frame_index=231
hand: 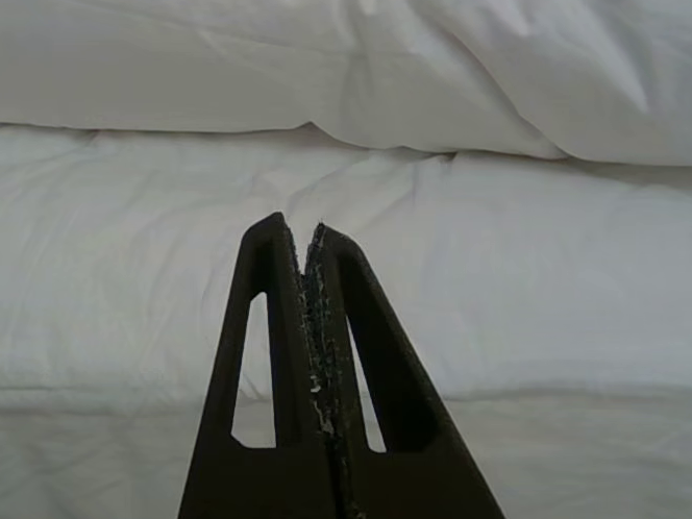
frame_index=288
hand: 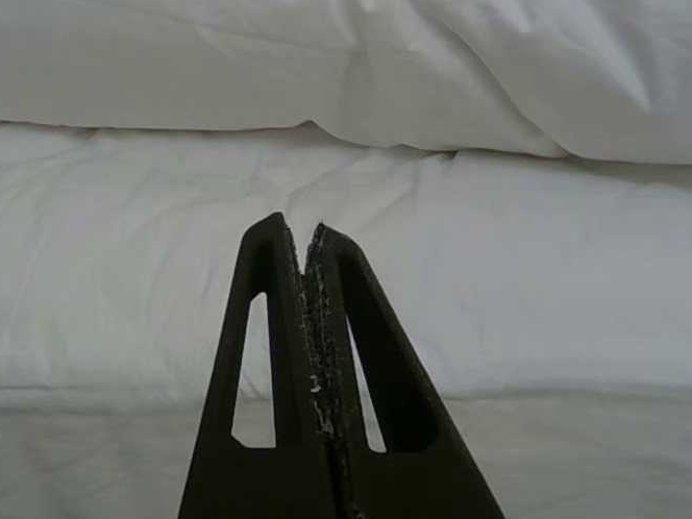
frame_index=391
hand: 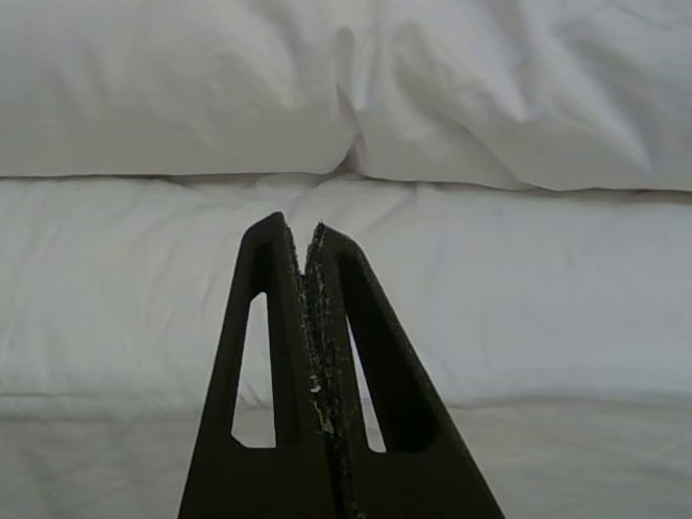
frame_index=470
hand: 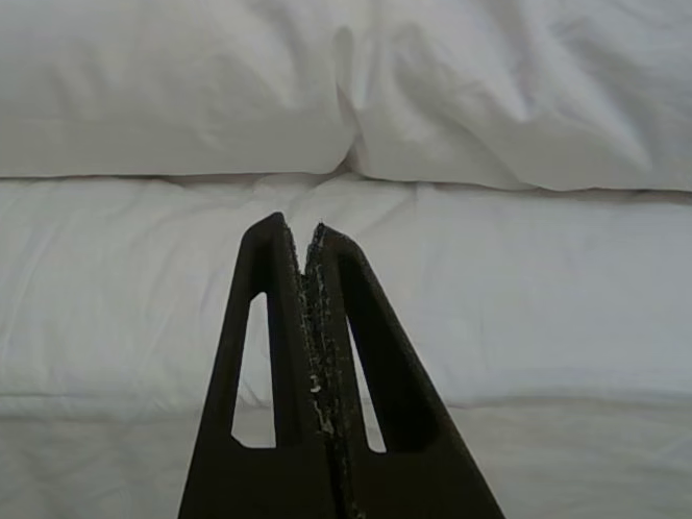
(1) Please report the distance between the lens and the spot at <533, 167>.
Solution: I'd say 41.4 centimeters.
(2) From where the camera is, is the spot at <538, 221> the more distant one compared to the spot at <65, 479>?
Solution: yep
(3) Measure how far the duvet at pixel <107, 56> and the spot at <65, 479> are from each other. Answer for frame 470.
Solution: 24.8 centimeters or so.
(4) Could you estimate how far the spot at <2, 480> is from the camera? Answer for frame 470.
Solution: Estimated at 37.3 centimeters.
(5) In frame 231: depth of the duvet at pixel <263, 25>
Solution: 40.6 centimeters or so.
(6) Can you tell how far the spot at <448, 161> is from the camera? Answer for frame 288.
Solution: The spot at <448, 161> sits about 47.6 centimeters away.
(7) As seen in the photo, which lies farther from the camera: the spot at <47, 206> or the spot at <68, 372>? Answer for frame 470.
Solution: Farther: the spot at <47, 206>
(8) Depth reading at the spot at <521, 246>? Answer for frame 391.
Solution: It's about 41.7 centimeters away.
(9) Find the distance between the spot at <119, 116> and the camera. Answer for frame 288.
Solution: 47.1 centimeters, roughly.
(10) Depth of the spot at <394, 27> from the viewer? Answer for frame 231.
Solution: 40.0 centimeters.
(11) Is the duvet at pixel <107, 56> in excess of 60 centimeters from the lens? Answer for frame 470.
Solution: nope
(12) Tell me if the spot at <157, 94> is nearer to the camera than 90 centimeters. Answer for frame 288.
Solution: yep
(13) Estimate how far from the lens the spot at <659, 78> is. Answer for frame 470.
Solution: 39.5 centimeters or so.
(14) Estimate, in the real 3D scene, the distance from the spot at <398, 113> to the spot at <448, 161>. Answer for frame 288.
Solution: Just about 5.6 centimeters.
